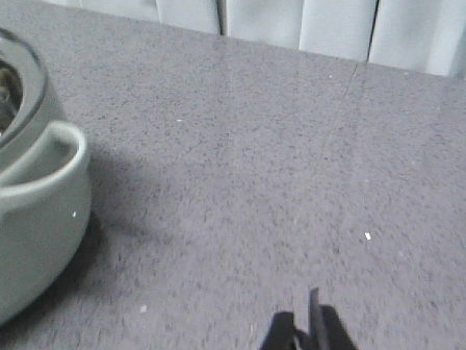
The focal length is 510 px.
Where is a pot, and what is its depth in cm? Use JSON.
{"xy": [27, 183], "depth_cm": 27.5}
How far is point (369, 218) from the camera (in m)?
0.45
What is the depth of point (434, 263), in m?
0.42
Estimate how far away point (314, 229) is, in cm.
43.6
